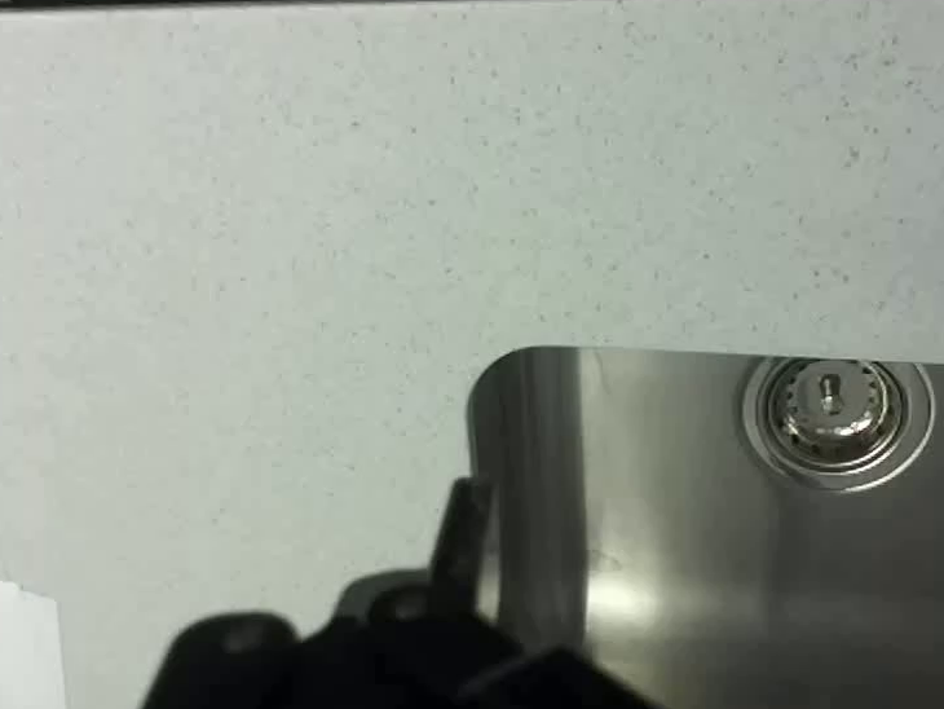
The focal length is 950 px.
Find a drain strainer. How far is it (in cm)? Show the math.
Position in the image: (839, 412)
Opposite edges: (745, 424), (930, 424)
Span in pixels = 930 - 745 = 185 px
Actual span ≈ 11.5 cm
Depth = focal length * actual span / span in pixels = 950 * 11.5 / 185 = 59.1 cm
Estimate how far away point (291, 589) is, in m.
0.548
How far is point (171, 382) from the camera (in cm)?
49.6
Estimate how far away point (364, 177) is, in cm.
41.9
